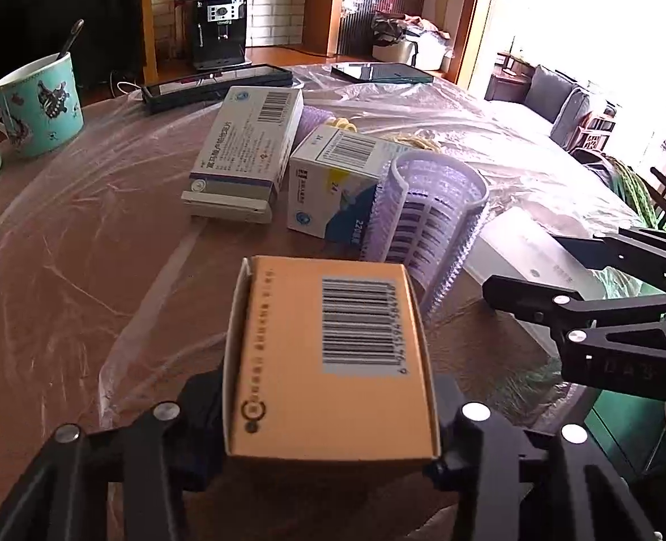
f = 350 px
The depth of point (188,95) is 0.280 m.
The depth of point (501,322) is 0.163 m.
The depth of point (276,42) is 1.543 m.
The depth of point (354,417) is 0.070 m.
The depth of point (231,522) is 0.091 m.
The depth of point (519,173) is 0.275 m.
